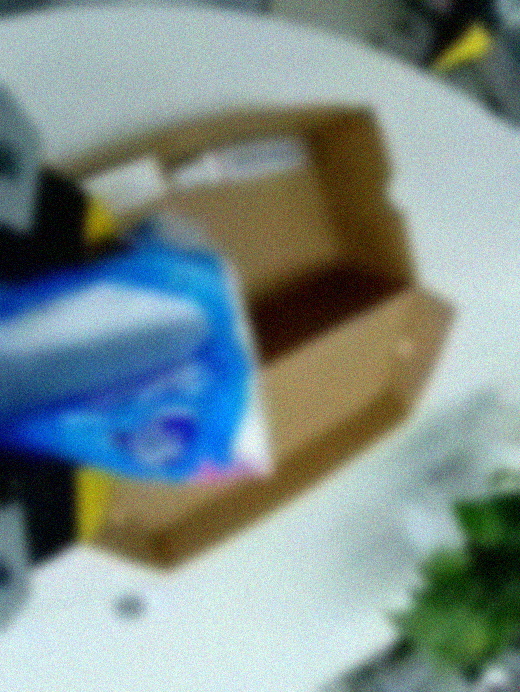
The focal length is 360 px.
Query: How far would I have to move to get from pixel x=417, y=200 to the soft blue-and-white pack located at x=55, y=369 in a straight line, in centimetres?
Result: They're about 42.5 cm apart.
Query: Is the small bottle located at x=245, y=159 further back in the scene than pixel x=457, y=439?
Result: nope
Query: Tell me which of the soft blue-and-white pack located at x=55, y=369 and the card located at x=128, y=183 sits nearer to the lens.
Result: The nearer one is the soft blue-and-white pack.
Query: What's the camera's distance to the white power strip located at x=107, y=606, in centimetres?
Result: I'd say 30.1 cm.
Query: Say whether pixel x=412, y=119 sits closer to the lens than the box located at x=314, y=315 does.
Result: nope
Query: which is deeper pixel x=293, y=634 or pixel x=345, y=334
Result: Pixel x=293, y=634 sits farther back.
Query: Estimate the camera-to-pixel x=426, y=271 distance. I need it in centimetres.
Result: Around 40.8 cm.
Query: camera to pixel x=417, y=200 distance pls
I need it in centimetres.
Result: The camera is 38.0 cm from pixel x=417, y=200.
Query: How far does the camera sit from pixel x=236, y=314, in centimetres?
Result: 8.8 cm, roughly.
